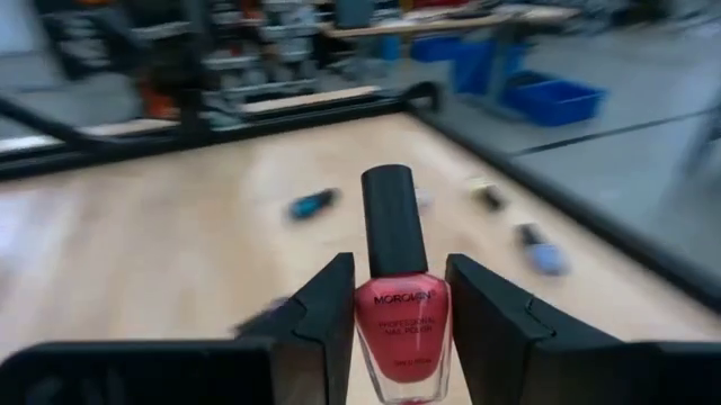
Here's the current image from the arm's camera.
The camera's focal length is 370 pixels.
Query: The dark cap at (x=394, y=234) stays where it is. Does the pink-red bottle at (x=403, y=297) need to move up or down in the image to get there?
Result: up
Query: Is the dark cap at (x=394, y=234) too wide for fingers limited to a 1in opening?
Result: nope
